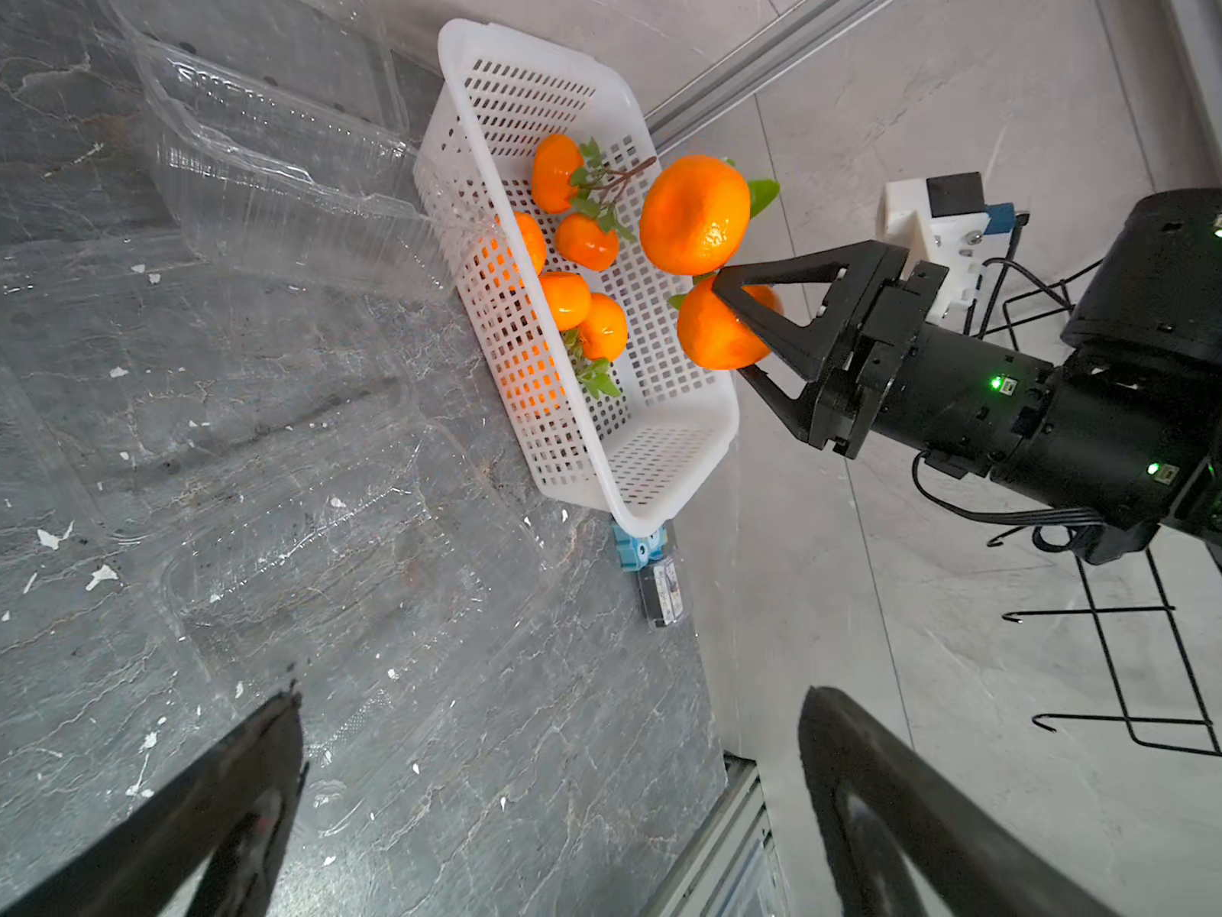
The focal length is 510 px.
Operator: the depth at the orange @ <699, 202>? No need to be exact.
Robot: 0.27 meters
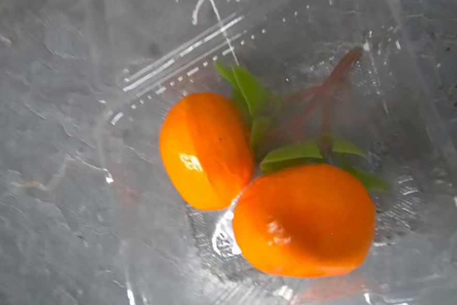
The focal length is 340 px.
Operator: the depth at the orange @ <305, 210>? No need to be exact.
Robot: 0.14 meters
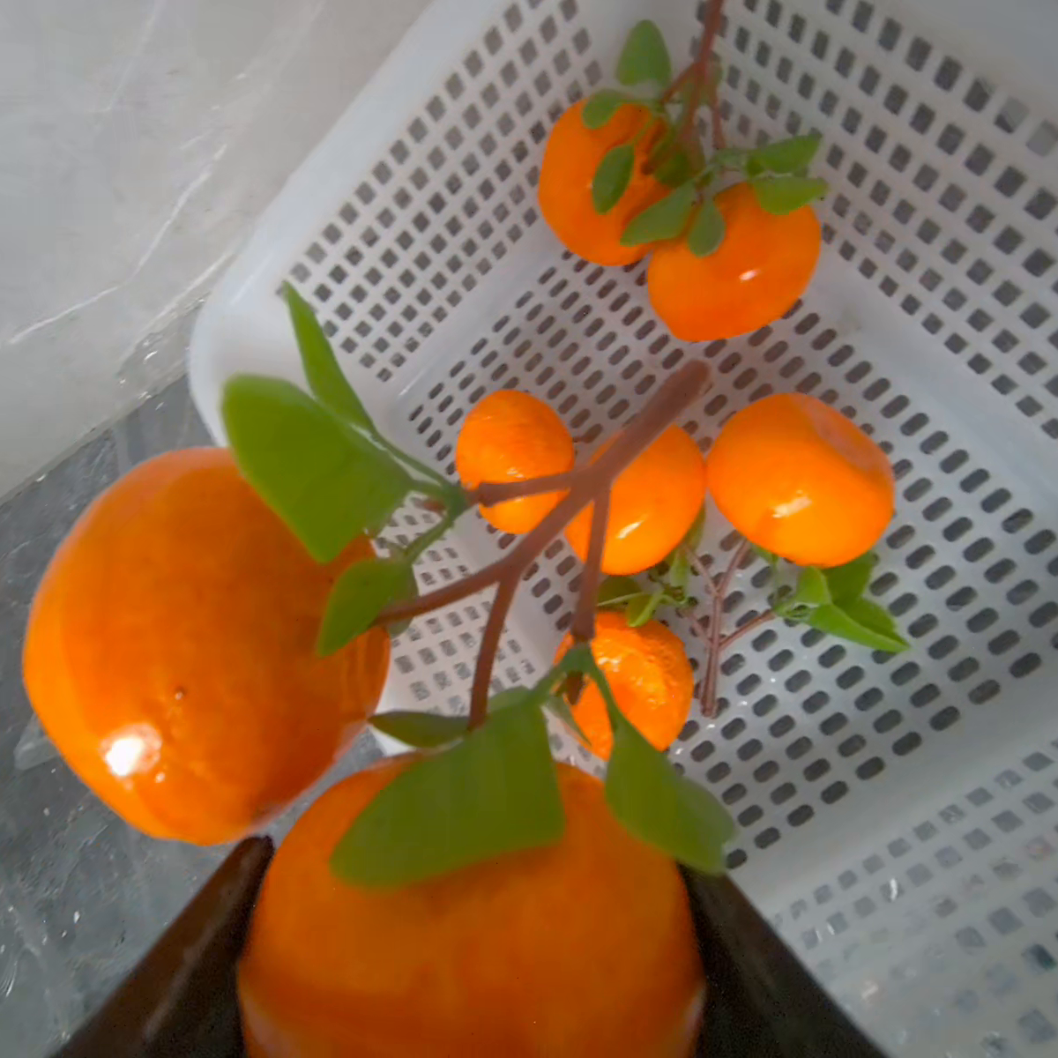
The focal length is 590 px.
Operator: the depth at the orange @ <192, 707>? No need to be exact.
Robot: 0.08 meters
